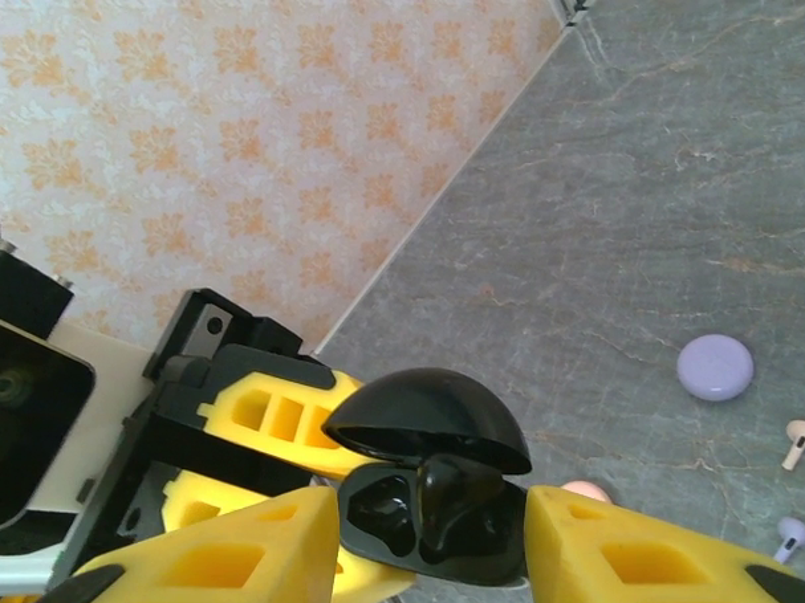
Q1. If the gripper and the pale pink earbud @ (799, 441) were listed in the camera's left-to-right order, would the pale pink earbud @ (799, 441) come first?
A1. No

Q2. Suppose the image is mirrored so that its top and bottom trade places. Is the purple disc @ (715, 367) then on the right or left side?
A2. Right

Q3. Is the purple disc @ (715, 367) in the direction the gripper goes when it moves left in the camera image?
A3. No

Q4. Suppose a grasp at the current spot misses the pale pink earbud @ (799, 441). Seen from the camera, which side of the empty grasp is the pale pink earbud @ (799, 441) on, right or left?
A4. Right

